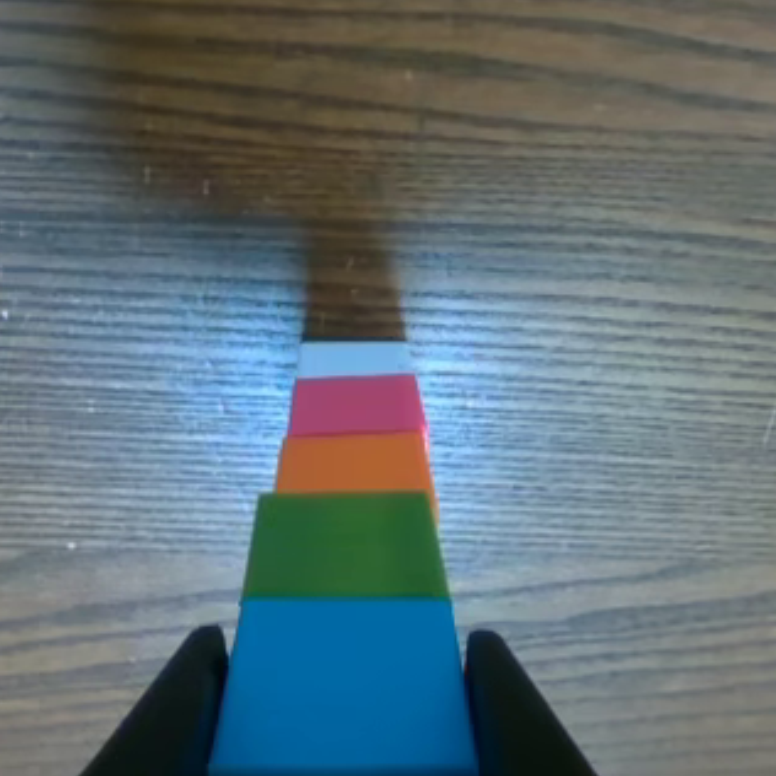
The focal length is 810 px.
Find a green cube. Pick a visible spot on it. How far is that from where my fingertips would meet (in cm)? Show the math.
Where the fingertips would meet: pixel (355, 675), depth ~ 9.9 cm
Green cube: pixel (342, 543), depth ~ 10.3 cm
Ahead = object depth - fingertip depth = 10.3 - 9.9 = 0.4 cm
Right of the fingertips ~ -0.2 cm
Down from the fingertips ~ -1.6 cm
Straight-line distance = sqrt(ahead**2 + right**2 + down**2) = sqrt(0.4**2 + (-0.2)**2 + (-1.6)**2) = 1.7 cm
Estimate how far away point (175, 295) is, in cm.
18.8
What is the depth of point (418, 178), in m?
0.178
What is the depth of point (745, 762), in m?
0.259
